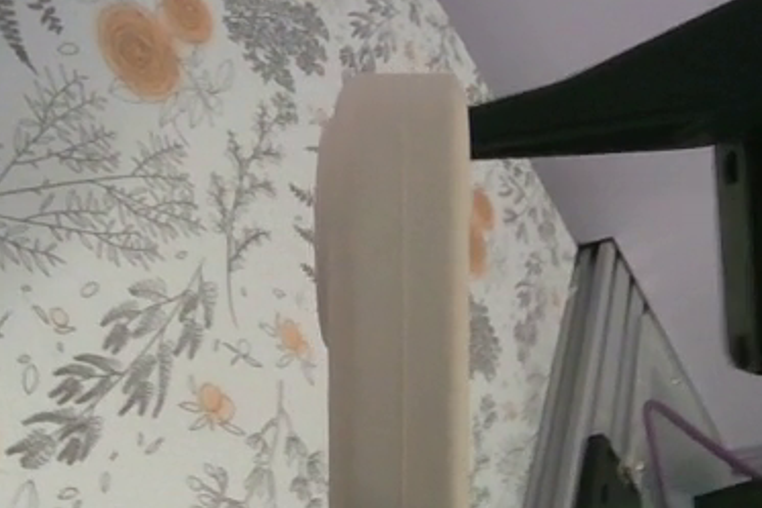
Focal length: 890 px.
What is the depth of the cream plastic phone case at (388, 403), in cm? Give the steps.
Physical span ≈ 1.2 cm
Edge pixels: (330, 404), (469, 403)
Span in the image = √((469 - 330)² + (404 - 403)²) = 139 px
Depth = focal length × physical span / span in the image = 890 × 1.2 / 139 = 7.7 cm
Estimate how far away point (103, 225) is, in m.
0.307
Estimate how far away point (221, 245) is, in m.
0.355
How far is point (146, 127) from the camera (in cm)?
33.9
